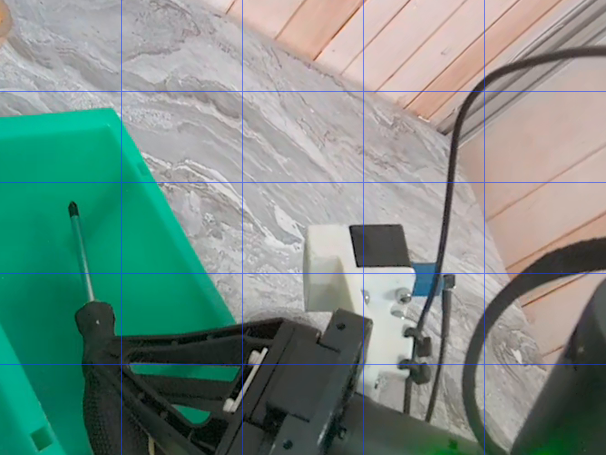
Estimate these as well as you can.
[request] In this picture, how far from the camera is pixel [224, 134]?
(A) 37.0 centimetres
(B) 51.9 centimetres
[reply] B
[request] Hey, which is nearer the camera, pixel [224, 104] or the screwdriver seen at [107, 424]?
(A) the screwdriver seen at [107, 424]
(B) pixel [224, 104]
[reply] A
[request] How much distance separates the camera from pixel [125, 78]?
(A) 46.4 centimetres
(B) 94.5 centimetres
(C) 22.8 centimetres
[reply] A
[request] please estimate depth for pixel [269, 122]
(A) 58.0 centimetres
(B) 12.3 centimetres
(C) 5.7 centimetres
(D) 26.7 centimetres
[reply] A
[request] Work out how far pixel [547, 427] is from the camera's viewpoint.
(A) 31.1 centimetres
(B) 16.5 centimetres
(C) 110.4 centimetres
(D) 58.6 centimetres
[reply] B
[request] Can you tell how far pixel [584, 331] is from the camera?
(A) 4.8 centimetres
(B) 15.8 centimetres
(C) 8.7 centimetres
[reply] B
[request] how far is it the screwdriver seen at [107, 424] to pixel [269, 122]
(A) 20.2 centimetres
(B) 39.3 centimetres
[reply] B
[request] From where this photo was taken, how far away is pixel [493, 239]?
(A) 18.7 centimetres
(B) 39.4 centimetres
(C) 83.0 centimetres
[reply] C
